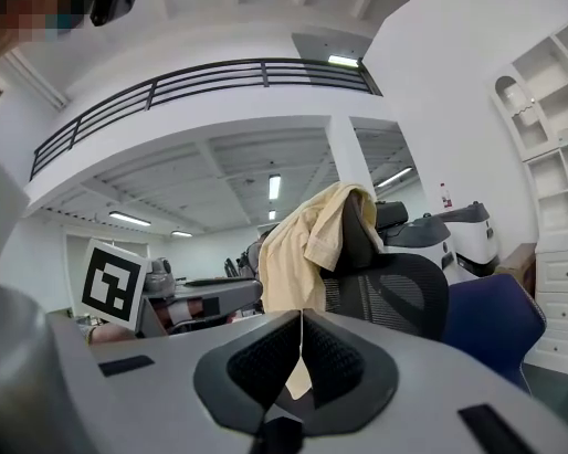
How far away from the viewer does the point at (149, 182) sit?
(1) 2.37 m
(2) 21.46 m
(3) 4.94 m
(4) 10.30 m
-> (1)
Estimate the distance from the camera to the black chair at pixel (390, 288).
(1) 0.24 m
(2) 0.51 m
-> (1)
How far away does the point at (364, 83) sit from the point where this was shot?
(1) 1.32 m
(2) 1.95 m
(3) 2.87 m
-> (2)
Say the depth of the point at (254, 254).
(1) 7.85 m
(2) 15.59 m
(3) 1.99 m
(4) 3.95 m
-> (3)
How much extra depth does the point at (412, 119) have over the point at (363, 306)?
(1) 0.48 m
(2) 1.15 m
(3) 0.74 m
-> (2)
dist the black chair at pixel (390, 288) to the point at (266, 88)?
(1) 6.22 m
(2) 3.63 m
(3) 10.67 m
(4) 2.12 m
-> (4)
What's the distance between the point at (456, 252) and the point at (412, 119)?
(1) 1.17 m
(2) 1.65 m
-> (2)
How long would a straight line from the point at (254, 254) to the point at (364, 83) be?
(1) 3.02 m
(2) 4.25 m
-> (1)
